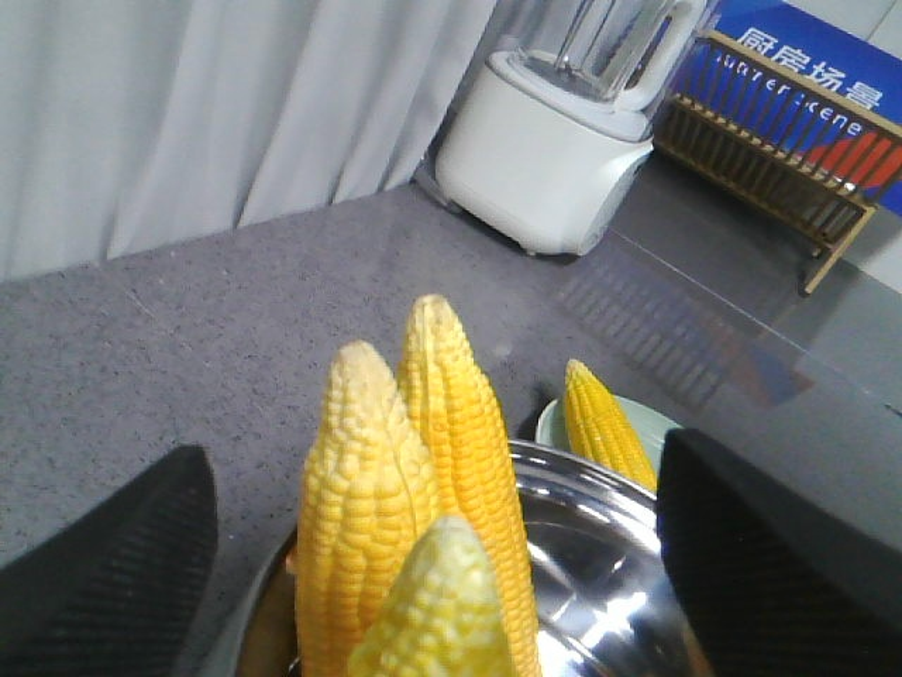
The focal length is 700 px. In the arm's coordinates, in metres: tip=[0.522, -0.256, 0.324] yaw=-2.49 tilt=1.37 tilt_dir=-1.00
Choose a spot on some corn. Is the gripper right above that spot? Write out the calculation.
Corn: at (437, 626)
Where the gripper would land: (381, 573)
Error right in the picture ≈ 0.011 m
Error up in the picture ≈ -0.009 m
Picture right, in the arm's axes = (cos(yaw), sin(yaw)) = (cos(-2.49), sin(-2.49)) = (-0.795, -0.606)
Picture up, in the arm's axes = (-sin(yaw), cos(yaw)) = (0.606, -0.795)
Move = error right × picture right + error up × picture up = 0.011 × (-0.795, -0.606) + (-0.009) × (0.606, -0.795) = (-0.014, 0.000) m
Goal = tip + move = (0.522, -0.256) + (-0.014, 0.000) = (0.508, -0.256) m
Length of the move = √((-0.014)² + 0.000²) = 0.014 m
Lined up (within 0.02 m)? 0.014 < 0.02, so yes
